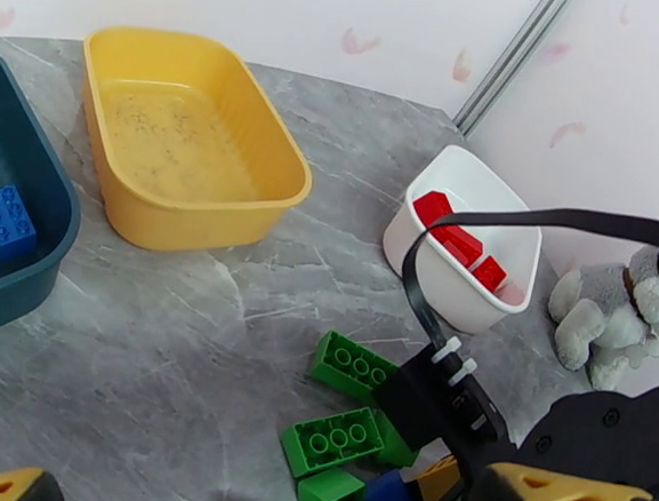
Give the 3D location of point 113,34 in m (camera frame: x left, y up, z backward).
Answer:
(0.199, 0.208, -0.388)

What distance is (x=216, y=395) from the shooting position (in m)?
0.294

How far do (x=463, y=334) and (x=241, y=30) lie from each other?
0.441 meters

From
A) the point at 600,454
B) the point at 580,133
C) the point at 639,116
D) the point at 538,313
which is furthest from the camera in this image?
the point at 580,133

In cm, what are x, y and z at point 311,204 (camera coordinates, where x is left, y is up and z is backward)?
(1.7, 4.5, -46.5)

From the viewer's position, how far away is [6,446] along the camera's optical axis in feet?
0.658

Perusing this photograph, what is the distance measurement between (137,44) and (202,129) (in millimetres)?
112

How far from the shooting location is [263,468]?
277mm

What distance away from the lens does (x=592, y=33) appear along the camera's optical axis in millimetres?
644

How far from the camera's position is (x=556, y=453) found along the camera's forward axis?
0.144 m

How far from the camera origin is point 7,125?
11.50 inches

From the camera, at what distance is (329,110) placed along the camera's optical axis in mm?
614

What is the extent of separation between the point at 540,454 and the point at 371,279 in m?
0.298

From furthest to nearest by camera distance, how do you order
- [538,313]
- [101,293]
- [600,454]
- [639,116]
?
[639,116] > [538,313] > [101,293] > [600,454]

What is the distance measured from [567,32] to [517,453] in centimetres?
77.3

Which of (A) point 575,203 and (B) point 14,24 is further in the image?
(A) point 575,203

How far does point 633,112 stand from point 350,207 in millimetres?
512

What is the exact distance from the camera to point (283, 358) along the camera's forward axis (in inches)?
13.32

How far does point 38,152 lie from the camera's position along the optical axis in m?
0.266

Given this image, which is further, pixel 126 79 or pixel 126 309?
pixel 126 79

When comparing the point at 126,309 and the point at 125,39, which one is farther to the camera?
the point at 125,39

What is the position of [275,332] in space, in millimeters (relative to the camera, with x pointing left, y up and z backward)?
(39, -60, -349)

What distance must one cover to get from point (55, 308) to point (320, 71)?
517 mm
